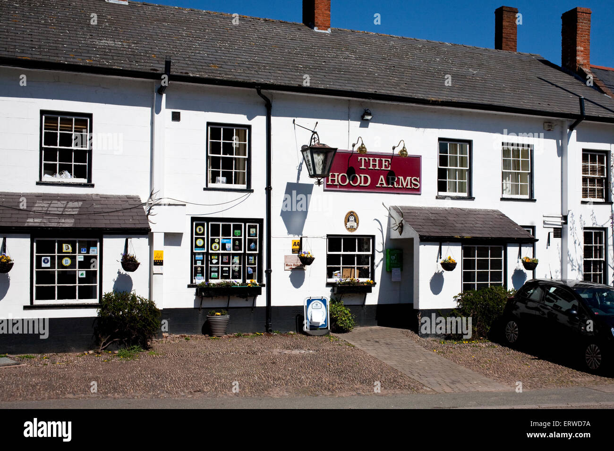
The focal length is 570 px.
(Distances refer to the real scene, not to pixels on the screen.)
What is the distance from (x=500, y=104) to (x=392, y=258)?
556 cm

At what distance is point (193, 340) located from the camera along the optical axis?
13.2m

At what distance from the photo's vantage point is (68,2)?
1557 centimetres

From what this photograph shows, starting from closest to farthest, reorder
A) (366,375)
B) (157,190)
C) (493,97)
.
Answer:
(366,375) → (157,190) → (493,97)

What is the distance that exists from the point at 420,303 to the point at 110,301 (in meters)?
7.44

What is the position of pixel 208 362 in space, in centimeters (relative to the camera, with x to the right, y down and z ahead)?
(-195, 272, 1124)

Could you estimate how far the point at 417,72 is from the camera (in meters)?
17.1

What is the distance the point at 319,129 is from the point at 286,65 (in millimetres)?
2054

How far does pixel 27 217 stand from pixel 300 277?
256 inches

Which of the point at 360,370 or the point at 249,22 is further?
the point at 249,22

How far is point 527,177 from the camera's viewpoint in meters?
17.1

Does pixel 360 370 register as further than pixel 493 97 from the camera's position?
No

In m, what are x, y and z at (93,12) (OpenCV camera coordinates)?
(-5.82, -5.81, 15.48)

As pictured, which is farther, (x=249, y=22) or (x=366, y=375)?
(x=249, y=22)

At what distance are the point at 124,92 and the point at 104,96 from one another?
475 millimetres

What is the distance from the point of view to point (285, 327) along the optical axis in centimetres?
1451

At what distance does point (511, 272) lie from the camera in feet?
51.1

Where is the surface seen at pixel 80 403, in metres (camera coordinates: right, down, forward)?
(-3.41, 2.68, 8.53)

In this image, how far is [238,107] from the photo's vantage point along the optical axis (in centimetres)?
1441

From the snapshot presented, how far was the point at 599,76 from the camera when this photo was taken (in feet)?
67.3

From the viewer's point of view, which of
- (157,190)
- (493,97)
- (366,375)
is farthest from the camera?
(493,97)

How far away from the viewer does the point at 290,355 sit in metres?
12.0

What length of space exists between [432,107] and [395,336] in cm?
649
